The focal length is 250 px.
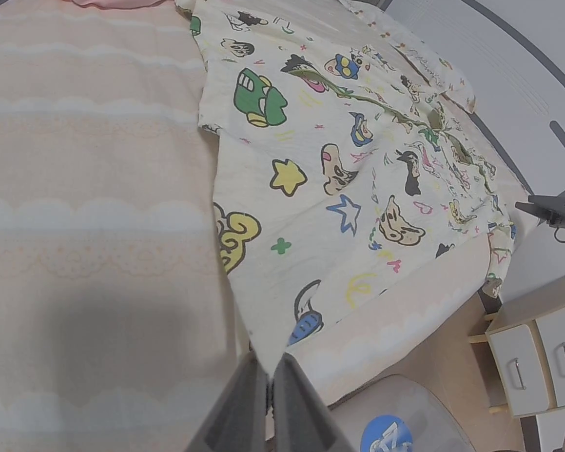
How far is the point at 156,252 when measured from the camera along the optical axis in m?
0.098

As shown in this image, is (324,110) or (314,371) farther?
(324,110)

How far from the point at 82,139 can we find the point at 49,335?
3.76 inches

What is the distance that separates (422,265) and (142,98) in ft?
0.746

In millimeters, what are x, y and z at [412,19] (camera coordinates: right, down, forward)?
(734, -1130, 1058)

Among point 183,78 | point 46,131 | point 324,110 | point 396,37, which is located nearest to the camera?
point 46,131

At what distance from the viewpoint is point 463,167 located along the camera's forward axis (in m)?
0.363

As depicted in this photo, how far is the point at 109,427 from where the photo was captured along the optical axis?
63mm

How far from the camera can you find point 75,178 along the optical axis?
9.3cm

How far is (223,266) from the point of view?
0.108m

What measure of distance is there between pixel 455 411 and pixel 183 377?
103.0 centimetres

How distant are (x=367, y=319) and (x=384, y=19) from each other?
1.266m

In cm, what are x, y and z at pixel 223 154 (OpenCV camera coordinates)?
(-3.0, -3.7, 12.6)

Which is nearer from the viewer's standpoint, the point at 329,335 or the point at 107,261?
the point at 107,261

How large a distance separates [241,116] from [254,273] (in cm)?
10.3

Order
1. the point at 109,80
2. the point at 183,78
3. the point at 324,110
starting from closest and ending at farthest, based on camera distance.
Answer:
the point at 109,80 → the point at 183,78 → the point at 324,110

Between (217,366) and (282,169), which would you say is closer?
(217,366)

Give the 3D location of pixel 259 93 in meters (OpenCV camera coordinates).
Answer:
(-0.016, -0.094, 0.167)

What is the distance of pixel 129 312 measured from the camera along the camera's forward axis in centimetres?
8.2

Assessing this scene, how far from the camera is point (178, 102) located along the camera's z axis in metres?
0.146

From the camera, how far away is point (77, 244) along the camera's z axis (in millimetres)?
83

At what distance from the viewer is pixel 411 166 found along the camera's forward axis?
0.238 m

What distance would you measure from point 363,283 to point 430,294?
8.5 cm
